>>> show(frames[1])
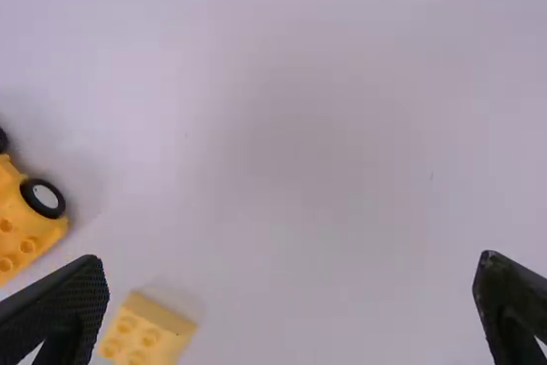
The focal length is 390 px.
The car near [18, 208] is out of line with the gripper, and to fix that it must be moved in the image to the right.
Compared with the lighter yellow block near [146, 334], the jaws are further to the right in the image.
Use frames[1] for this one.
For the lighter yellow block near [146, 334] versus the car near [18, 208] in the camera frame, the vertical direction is down.
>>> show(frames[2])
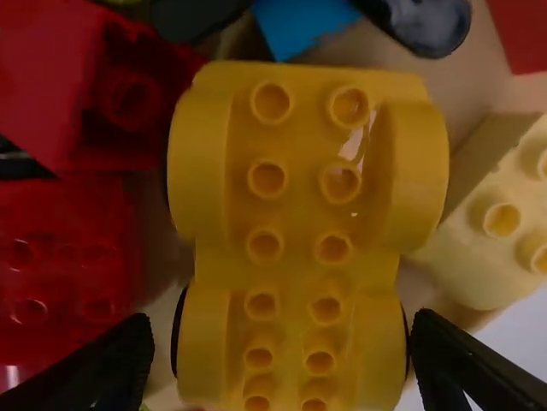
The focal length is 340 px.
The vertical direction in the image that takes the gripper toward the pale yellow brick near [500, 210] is up.
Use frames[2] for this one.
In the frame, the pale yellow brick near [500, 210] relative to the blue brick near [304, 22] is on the right.
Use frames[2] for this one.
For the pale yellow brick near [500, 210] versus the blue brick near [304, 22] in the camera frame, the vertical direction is down.
